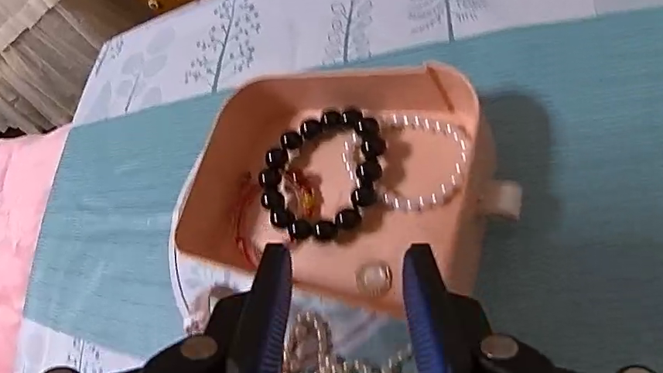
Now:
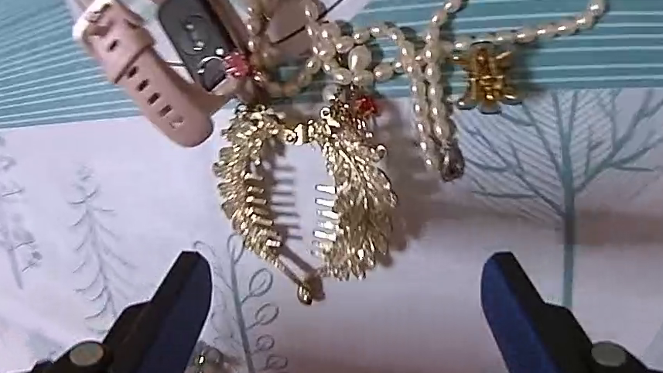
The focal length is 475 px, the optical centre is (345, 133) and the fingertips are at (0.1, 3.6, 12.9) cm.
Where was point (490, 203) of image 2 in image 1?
out of view
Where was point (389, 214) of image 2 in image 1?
out of view
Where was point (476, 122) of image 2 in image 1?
out of view
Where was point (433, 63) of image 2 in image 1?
out of view
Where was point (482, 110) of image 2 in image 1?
out of view
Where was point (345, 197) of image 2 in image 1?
out of view
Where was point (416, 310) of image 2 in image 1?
out of view
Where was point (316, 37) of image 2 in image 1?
[322, 363]
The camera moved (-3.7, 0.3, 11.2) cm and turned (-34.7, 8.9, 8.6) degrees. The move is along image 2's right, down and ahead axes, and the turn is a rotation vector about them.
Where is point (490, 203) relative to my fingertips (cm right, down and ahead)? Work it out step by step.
Same point in image 1: out of view, so can't triangulate
Depth by eye: about 15.0 cm
Right of the camera: about 4.8 cm
Down from the camera: about 2.3 cm
Offset = (right, down, depth) - fingertips = (4.8, 2.3, 15.0) - (0.1, 3.6, 12.9) = (4.7, -1.3, 2.1) cm
If I closed now, would that point be between the fingertips? no
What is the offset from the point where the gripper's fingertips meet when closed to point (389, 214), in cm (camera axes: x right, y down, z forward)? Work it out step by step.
Same point in image 1: out of view, so can't triangulate
Depth by eye: about 15.2 cm
Right of the camera = (x - centre x) * depth / focal length = (389 - 345) * 15.2 / 475 = 1.4 cm
Down from the camera = (y - centre y) * depth / focal length = (214 - 133) * 15.2 / 475 = 2.6 cm
Offset = (right, down, depth) - fingertips = (1.4, 2.6, 15.2) - (0.1, 3.6, 12.9) = (1.3, -1.0, 2.3) cm
If I closed now, would that point be between the fingertips? no
